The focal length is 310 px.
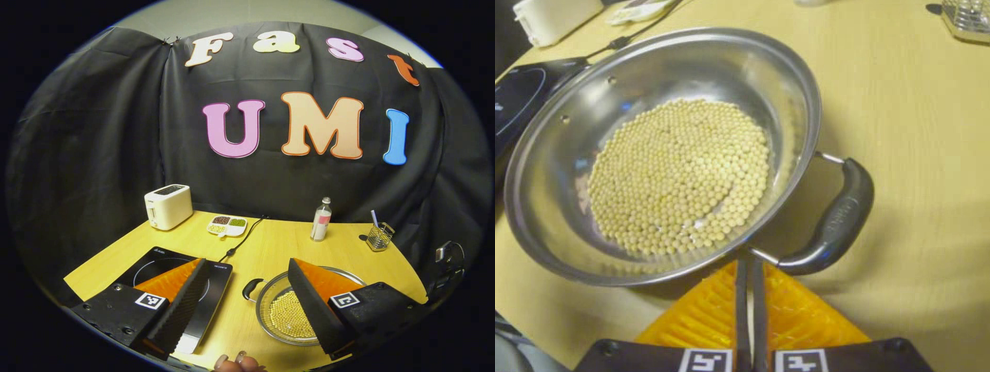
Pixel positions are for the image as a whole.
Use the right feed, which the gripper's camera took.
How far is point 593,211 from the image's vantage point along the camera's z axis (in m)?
0.251

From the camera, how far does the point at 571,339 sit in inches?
7.68

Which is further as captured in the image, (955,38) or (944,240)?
(955,38)

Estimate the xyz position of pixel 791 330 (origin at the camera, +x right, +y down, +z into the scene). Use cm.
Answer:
(1.7, 6.1, 9.9)

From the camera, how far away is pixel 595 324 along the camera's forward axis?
0.666 ft

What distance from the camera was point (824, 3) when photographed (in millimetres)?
419

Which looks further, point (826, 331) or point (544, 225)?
point (544, 225)

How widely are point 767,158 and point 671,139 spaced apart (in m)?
0.097

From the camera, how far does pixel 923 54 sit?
0.298 m

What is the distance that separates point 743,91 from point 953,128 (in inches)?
8.18

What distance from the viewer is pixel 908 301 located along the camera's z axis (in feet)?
0.561

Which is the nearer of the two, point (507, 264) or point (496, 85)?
point (507, 264)

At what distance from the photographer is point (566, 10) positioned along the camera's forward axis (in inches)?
21.63

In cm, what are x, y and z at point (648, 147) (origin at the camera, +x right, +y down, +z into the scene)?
(-9.0, -4.0, 27.9)

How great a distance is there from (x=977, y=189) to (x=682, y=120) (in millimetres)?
279

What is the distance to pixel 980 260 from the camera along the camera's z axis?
0.167 metres

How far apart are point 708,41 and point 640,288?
260 mm
